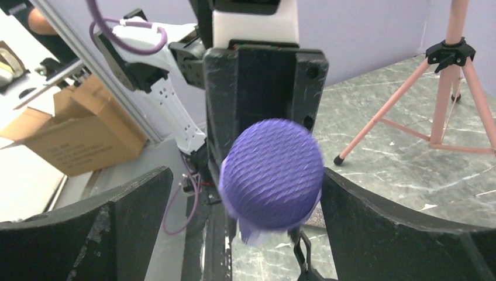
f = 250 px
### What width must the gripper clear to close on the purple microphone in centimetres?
4.9

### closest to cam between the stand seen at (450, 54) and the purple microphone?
purple microphone

